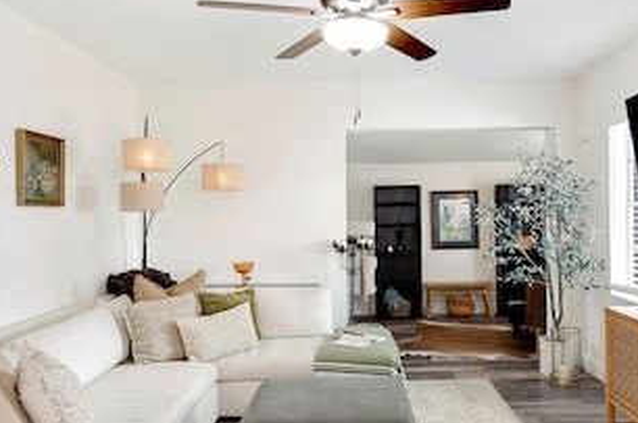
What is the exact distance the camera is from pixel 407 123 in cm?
509

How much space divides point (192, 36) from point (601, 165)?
10.9ft

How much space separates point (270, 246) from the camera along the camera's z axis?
5188mm

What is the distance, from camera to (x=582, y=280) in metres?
4.90

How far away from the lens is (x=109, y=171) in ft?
15.8

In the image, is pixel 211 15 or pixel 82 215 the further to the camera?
pixel 82 215

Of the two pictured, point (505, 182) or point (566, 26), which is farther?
point (505, 182)

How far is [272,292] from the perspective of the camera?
14.9ft

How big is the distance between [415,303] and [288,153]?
4.23 m

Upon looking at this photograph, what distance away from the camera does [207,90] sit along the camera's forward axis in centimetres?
526

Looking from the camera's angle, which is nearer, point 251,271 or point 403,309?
point 251,271

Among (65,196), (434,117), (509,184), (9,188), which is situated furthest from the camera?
(509,184)

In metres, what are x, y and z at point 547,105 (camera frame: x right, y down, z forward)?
(2.08, -0.96, 5.05)

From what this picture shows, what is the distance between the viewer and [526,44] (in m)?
3.98

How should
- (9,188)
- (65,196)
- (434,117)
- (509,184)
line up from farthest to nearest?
(509,184) > (434,117) > (65,196) > (9,188)

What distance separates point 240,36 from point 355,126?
5.13 ft

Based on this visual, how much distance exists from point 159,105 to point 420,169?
4.54 meters

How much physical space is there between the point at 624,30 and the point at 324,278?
304 centimetres

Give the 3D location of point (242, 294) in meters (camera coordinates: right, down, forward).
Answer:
(-0.56, 0.64, 4.37)

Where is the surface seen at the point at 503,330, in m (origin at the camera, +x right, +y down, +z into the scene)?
(2.25, 1.44, 6.69)

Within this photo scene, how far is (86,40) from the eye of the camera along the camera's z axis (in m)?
4.06

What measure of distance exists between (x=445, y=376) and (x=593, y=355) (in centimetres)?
129

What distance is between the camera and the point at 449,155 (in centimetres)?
819
